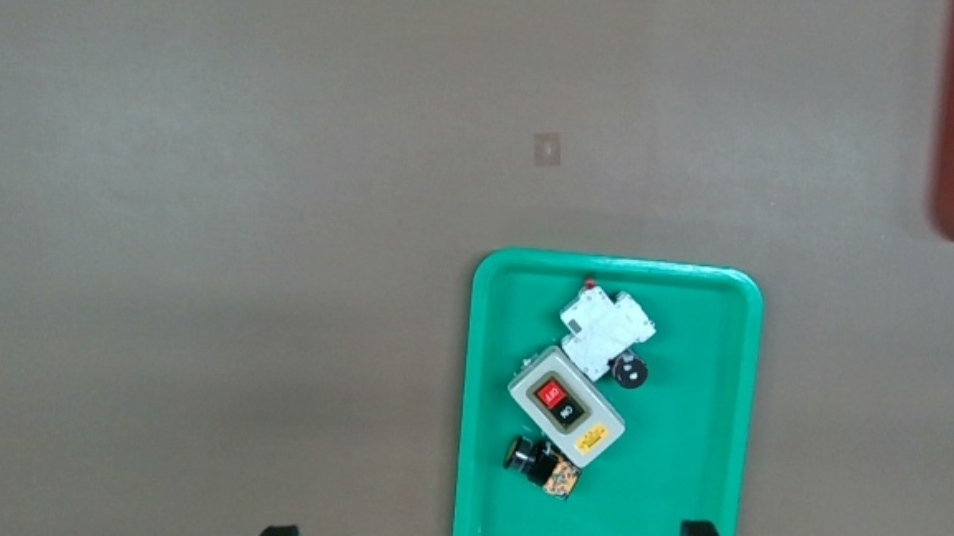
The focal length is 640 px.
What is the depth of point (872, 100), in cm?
58.8
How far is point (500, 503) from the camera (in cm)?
62.0
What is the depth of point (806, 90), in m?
0.59
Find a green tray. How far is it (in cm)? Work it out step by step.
Position in the image: (726, 384)
Edge pixels: (461, 418), (746, 445)
Size in pixels = √((746 - 461)² + (445 - 418)²) = 286 px
Physical size ≈ 26.4 cm
Depth = focal length · physical size / size in pixels = 640 · 26.4 / 286 = 59.1 cm
